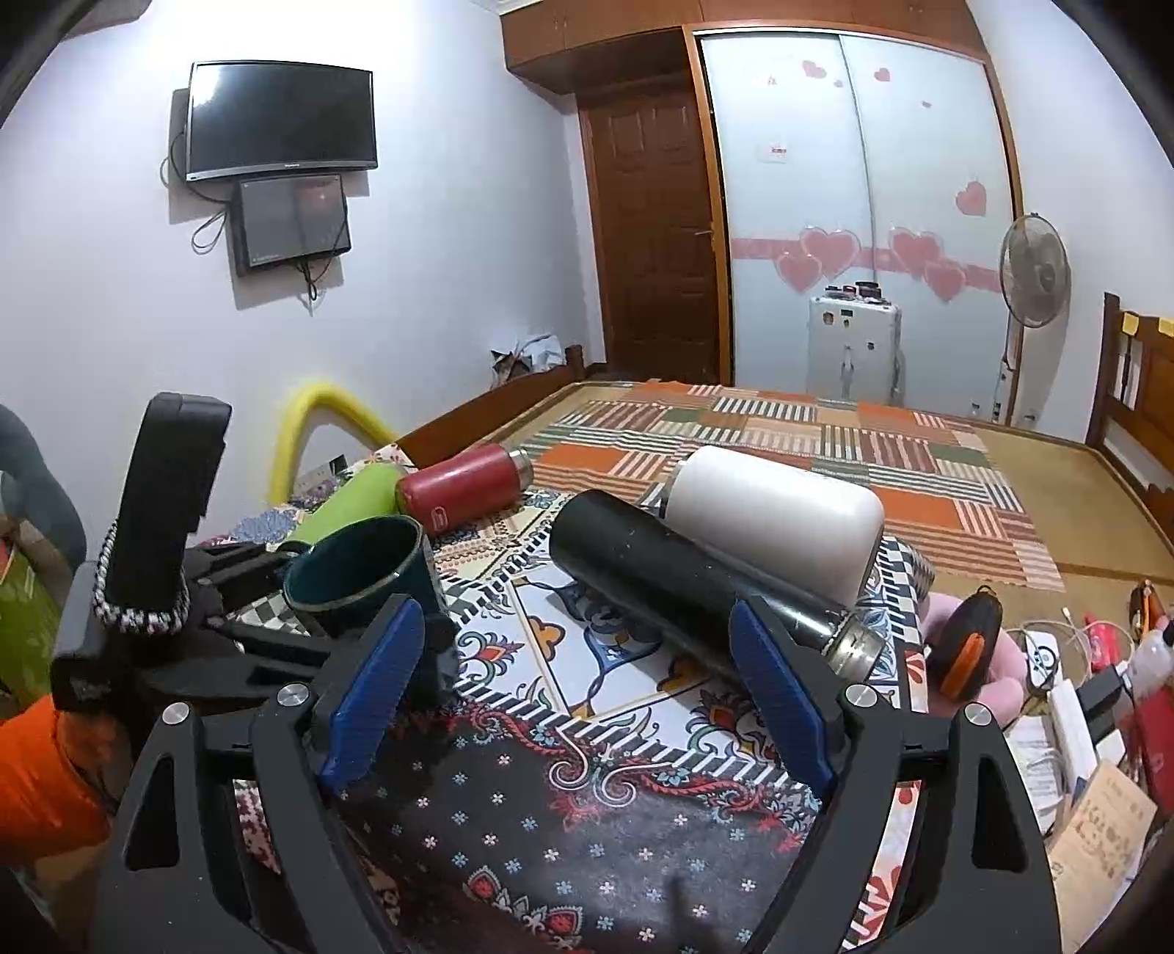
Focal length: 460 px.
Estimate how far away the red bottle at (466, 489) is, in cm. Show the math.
Actual size ≈ 6.0 cm
Opposite edges: (453, 457), (478, 517)
Size in the image = √((478 - 453)² + (517 - 457)²) = 65 px
Depth = focal length · actual size / size in the image = 460 · 6.0 / 65 = 42.5 cm
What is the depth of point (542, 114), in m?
2.082
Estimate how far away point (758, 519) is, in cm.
24.7
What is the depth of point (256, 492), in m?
1.138
